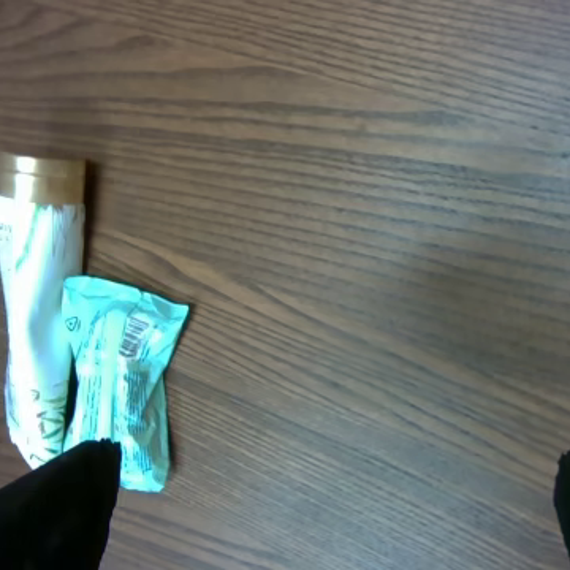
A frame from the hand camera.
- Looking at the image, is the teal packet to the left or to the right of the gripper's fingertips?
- left
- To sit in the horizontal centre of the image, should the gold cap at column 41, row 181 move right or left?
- right
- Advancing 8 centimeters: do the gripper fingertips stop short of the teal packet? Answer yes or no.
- yes
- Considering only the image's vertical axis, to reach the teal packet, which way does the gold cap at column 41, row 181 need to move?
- down
